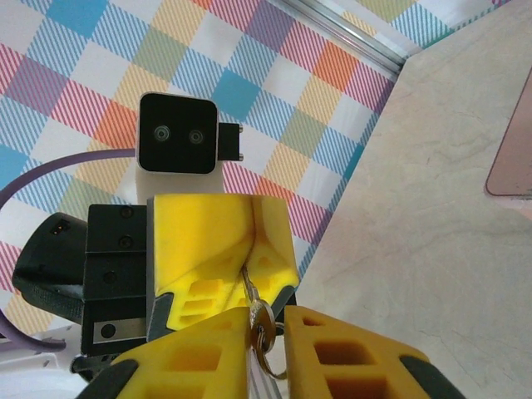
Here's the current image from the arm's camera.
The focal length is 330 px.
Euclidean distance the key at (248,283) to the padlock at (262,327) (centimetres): 1.5
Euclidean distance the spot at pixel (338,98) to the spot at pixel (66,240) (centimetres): 68.9
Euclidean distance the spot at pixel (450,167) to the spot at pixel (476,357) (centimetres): 24.0
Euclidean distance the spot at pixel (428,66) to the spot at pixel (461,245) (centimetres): 40.2
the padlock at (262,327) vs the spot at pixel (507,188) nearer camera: padlock at (262,327)
